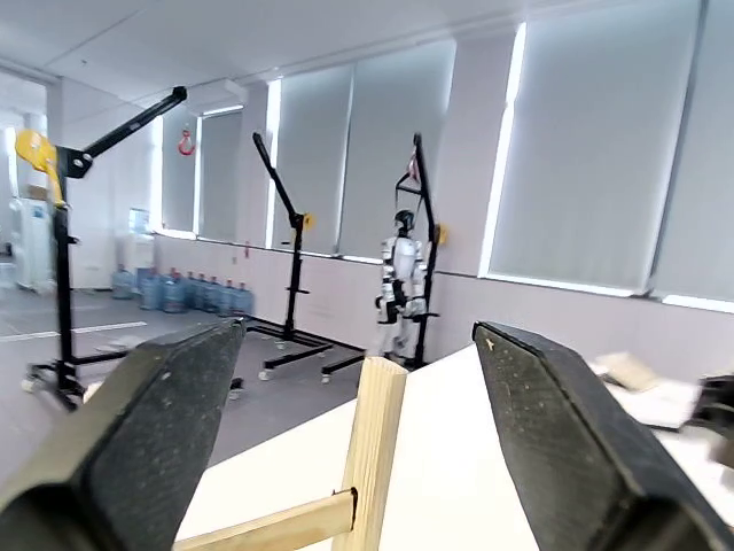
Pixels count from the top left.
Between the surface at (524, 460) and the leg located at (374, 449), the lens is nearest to the surface at (524, 460).
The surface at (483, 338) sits 94 mm from the camera.
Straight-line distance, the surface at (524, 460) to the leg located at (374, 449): 88 mm.
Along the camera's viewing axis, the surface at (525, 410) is 72 mm out.
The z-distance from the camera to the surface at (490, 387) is 90 mm.
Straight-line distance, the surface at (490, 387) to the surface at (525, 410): 18 mm.
